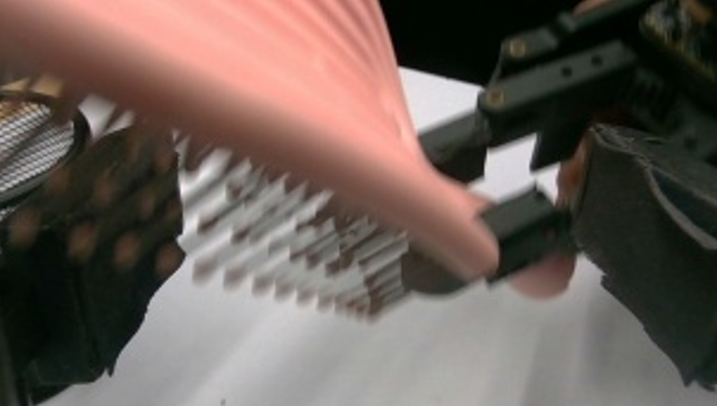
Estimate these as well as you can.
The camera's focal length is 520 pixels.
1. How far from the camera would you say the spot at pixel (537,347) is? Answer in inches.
roughly 10.1 in
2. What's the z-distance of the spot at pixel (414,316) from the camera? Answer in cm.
roughly 26.1 cm
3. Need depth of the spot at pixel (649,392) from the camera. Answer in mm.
roughly 241 mm
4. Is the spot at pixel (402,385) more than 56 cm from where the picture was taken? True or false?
false
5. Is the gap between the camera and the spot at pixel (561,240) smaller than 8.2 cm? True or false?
false
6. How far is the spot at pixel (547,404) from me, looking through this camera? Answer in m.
roughly 0.230 m
